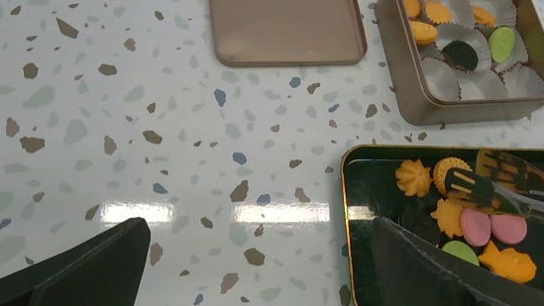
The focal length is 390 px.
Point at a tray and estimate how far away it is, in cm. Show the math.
Pixel: (283, 0)
Endpoints: (209, 0), (356, 0)
Size in the image = 356 - 209 = 147 px
Real size ≈ 18.8 cm
Depth = focal length × real size / size in the image = 390 × 18.8 / 147 = 49.9 cm
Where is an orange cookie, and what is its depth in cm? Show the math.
Pixel: (448, 212)
Endpoints: (446, 200), (446, 234)
Size in the image = 234 - 200 = 34 px
Real size ≈ 3.6 cm
Depth = focal length × real size / size in the image = 390 × 3.6 / 34 = 41.3 cm
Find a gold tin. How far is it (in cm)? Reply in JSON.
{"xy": [419, 108], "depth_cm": 43.0}
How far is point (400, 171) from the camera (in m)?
0.43
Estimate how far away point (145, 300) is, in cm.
34.9
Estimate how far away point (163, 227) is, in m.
0.37
